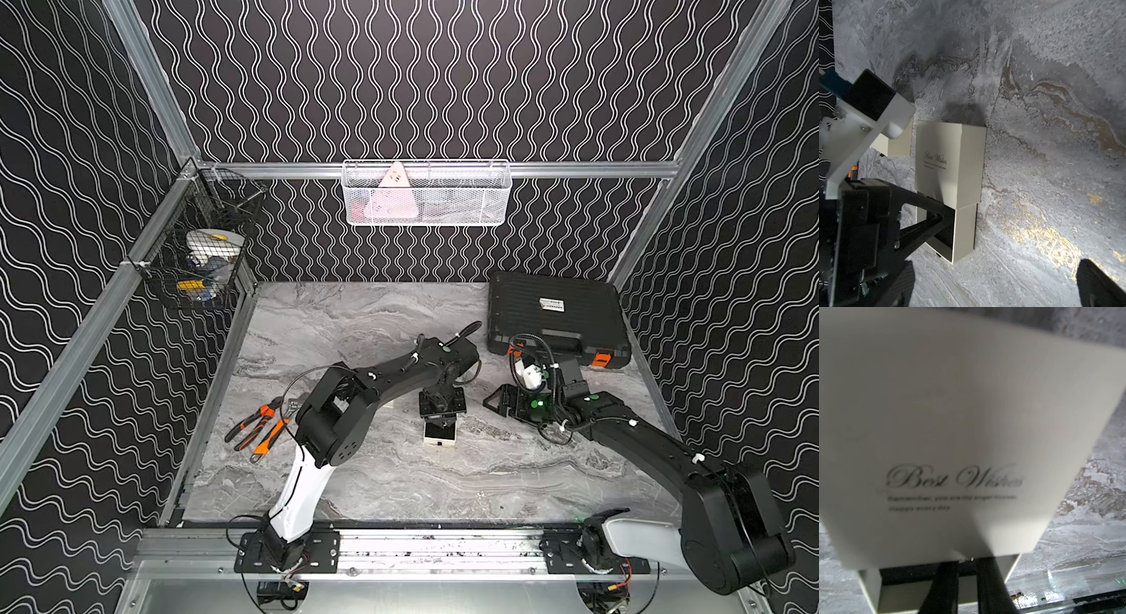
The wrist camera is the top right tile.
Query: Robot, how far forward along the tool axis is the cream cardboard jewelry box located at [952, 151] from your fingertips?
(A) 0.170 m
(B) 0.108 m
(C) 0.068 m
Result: (B) 0.108 m
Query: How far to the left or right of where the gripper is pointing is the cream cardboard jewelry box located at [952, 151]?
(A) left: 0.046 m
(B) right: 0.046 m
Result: (A) left: 0.046 m
